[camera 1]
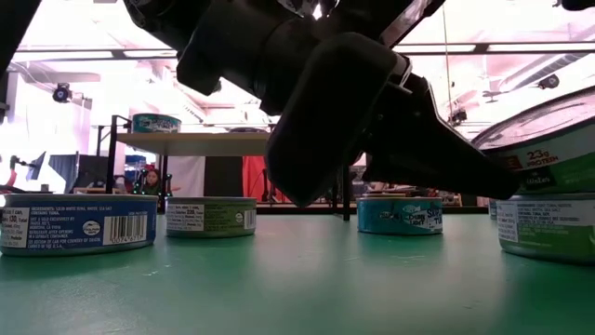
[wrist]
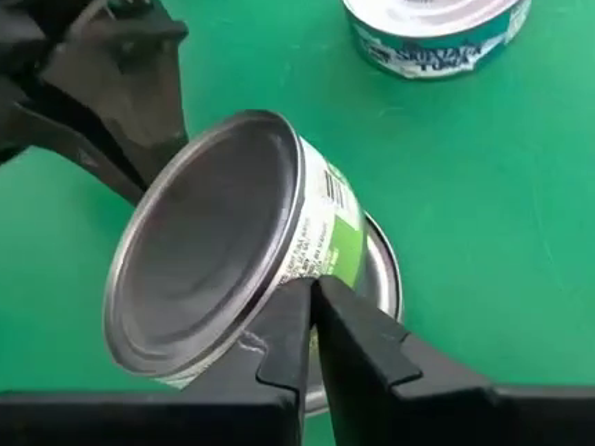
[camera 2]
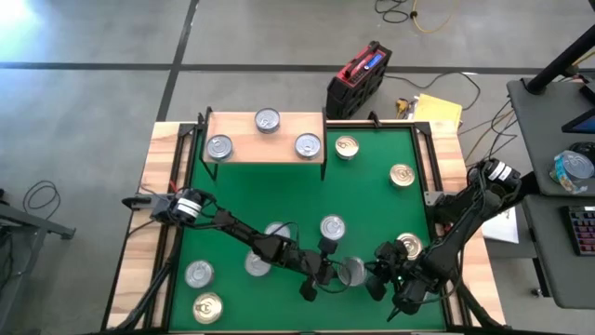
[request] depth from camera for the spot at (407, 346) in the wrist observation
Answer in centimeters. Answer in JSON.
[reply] {"result_cm": 7.1}
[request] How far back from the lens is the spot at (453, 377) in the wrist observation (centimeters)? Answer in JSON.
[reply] {"result_cm": 6.3}
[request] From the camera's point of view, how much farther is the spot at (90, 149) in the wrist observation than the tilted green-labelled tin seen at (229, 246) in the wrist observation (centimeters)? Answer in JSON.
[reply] {"result_cm": 4.5}
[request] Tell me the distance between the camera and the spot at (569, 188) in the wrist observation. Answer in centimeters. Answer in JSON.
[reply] {"result_cm": 17.5}
